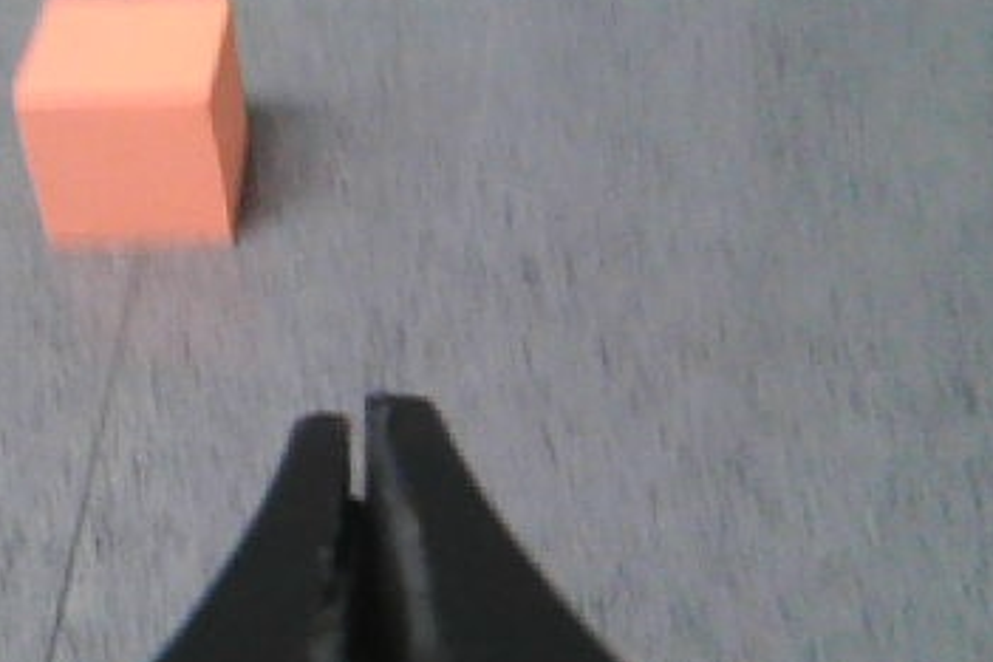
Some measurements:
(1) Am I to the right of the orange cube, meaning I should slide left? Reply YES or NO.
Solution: YES
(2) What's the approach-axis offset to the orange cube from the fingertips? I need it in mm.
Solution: 300 mm
